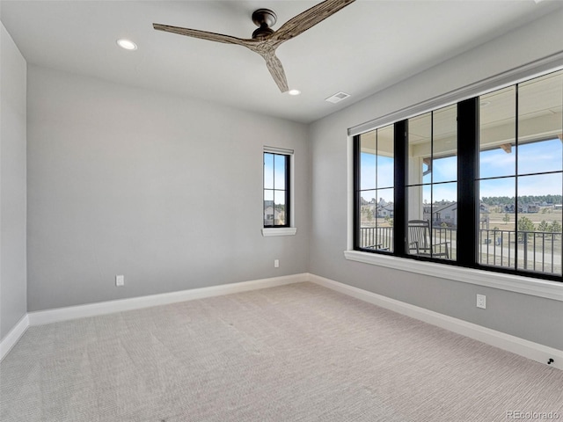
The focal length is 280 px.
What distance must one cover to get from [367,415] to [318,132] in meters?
3.76

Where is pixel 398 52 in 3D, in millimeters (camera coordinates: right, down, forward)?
(1083, -1464, 2561)

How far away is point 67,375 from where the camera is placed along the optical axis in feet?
6.45

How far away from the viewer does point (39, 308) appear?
2.84m

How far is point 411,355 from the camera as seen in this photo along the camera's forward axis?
2.25m

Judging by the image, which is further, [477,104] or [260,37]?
[477,104]

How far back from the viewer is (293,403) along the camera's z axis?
1.70 meters

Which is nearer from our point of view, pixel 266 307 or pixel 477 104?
pixel 477 104

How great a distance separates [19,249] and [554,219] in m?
4.69

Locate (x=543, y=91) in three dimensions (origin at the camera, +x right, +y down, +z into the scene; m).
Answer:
(2.36, -1.08, 2.51)

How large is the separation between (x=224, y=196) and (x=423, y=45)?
9.25 feet

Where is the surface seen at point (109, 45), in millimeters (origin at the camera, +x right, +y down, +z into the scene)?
(-1530, -1476, 2471)

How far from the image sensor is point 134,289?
3.30 metres

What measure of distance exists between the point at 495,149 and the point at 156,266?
3.84 m

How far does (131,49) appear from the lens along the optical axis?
2.54 m

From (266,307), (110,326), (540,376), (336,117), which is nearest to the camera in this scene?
(540,376)

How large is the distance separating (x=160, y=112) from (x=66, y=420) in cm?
307

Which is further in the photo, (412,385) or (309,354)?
(309,354)

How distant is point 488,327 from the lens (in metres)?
2.43

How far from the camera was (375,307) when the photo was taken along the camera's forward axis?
3.38 metres

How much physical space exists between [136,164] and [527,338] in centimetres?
415

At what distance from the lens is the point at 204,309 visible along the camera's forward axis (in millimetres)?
3285

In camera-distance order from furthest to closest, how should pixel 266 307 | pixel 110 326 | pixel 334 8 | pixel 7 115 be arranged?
1. pixel 266 307
2. pixel 110 326
3. pixel 7 115
4. pixel 334 8
